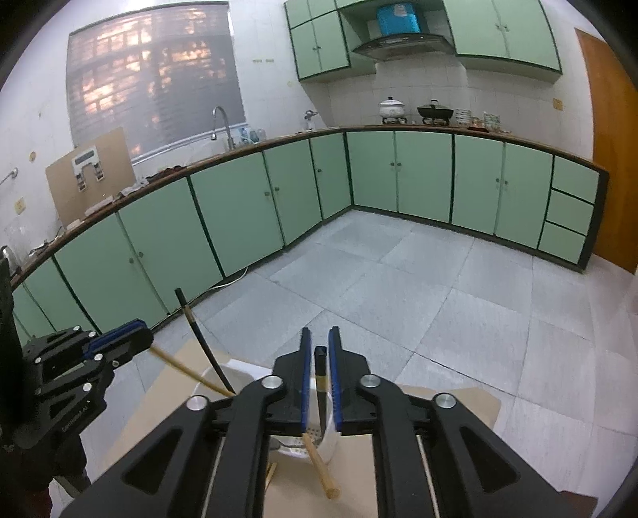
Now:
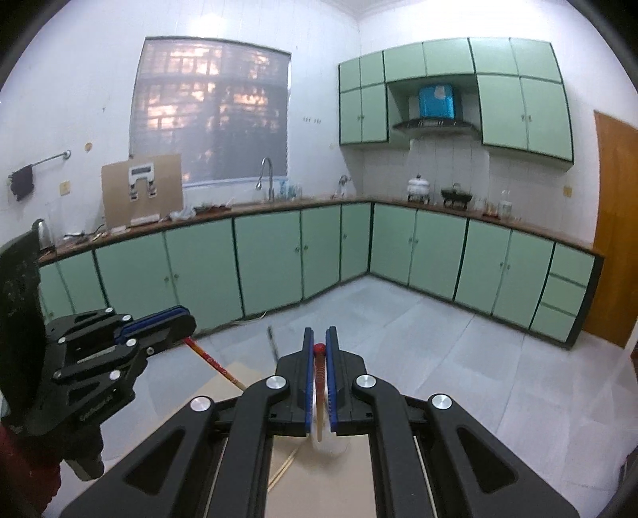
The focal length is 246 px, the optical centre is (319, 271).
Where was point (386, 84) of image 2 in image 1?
[338, 10]
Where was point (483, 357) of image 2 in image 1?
[493, 284]
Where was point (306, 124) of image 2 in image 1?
[257, 65]
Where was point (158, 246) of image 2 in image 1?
[115, 229]
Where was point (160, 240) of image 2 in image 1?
[115, 220]
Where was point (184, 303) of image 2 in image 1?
[156, 282]
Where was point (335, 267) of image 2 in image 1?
[314, 205]
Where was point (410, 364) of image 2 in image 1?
[414, 301]
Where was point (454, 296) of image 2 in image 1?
[450, 219]
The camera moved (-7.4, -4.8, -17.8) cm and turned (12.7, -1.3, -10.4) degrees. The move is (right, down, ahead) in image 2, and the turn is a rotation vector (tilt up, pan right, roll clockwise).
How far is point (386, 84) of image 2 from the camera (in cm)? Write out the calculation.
In image 1: (338, 10)
Lens distortion: too large to triangulate
Estimated depth ≈ 180.0 cm
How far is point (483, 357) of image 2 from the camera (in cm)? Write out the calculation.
In image 1: (493, 284)
Lens distortion: too large to triangulate
Estimated depth ≈ 123.8 cm
